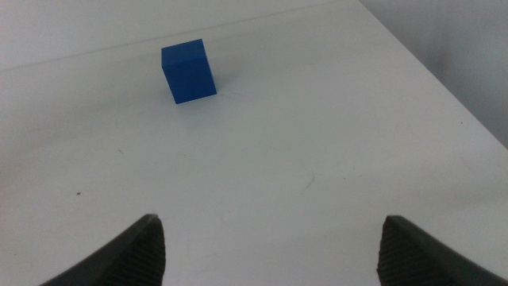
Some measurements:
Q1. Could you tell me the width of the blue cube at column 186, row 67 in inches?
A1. 2.0

